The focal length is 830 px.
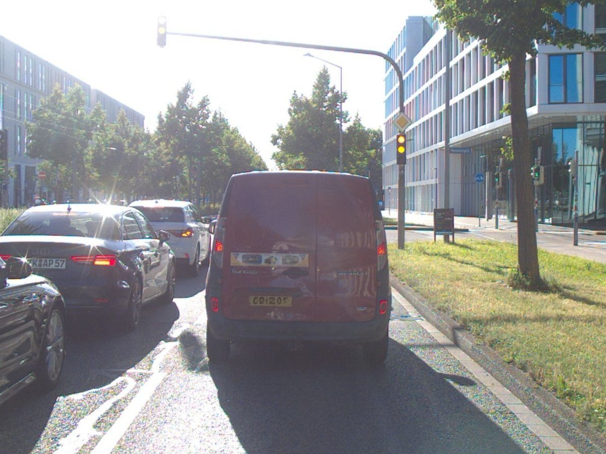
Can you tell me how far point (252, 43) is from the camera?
2338 cm

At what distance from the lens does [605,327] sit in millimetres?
9483

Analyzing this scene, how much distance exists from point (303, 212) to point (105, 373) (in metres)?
2.21

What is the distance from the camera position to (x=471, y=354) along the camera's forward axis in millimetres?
8536

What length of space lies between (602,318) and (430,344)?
2262 millimetres

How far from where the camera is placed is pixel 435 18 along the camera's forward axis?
601 inches

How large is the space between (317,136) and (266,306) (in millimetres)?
59757

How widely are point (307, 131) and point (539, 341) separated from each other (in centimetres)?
5910

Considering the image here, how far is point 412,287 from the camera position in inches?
546

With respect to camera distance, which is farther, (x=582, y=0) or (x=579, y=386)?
(x=582, y=0)

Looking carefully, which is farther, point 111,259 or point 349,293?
point 111,259

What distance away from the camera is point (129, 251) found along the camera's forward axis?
9.38 m

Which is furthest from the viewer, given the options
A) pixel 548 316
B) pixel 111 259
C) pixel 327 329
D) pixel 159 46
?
pixel 159 46

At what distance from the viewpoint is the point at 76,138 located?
6790 cm

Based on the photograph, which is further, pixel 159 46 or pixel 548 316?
pixel 159 46

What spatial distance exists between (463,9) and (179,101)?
55602 millimetres

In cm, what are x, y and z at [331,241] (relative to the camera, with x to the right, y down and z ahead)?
(26, 13, 750)

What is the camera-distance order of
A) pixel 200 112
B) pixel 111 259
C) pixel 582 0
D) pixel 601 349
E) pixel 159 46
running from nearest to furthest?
pixel 601 349, pixel 111 259, pixel 582 0, pixel 159 46, pixel 200 112

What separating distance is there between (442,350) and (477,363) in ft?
2.57

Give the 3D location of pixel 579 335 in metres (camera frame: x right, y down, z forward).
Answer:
(2.94, 1.09, 8.76)

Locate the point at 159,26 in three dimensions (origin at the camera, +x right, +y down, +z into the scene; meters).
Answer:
(-4.00, -5.34, 23.02)

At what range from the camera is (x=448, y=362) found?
809 cm

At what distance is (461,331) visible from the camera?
9272 mm
